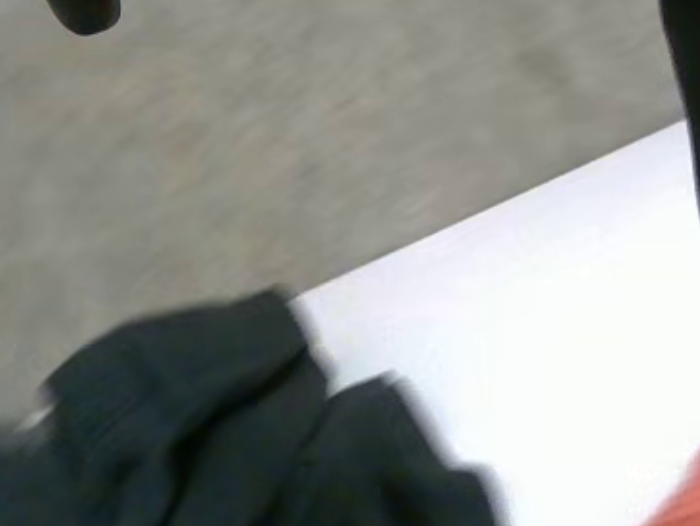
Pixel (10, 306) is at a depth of 645 millimetres.
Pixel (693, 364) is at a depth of 365 millimetres.
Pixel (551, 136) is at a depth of 693 millimetres.
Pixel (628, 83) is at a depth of 693 millimetres.
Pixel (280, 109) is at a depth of 642 millimetres.
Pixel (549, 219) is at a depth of 609 millimetres.
